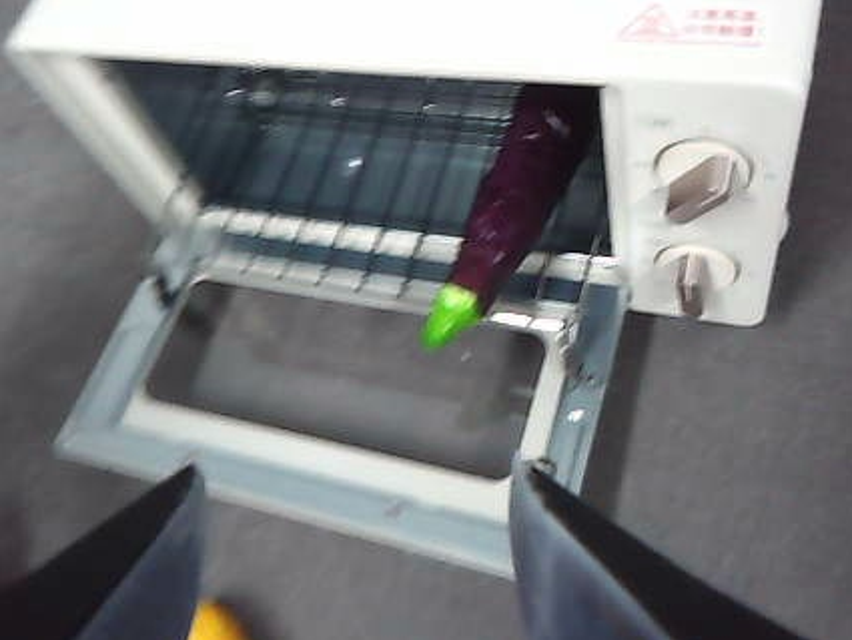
**Along the line the hand is pointing, how far ahead of the fingertips does the dark purple eggplant at x=520, y=189 lie? Give it in centimetres. Leave out the unit.**
30.2

**How far sideways must you move the gripper to be aligned with the dark purple eggplant at x=520, y=189? Give it in centimetres. Leave out the unit. Positive means right.**
+7.4

